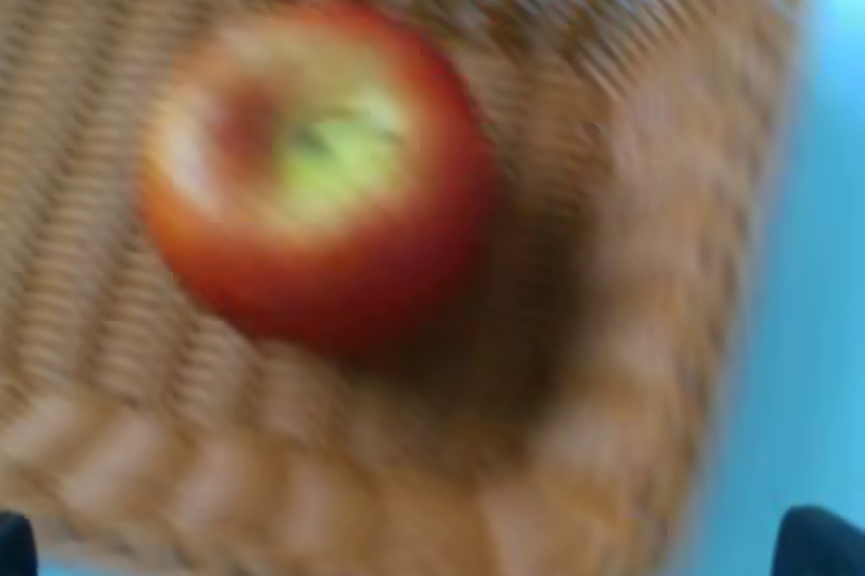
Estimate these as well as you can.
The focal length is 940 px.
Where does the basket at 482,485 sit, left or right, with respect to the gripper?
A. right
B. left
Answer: A
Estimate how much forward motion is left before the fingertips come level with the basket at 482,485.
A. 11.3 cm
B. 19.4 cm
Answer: A
